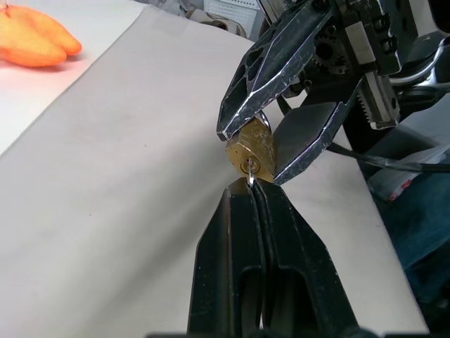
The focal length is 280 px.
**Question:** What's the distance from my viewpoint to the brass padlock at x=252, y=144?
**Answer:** 4.0 in

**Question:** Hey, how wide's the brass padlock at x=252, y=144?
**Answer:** 0.9 in

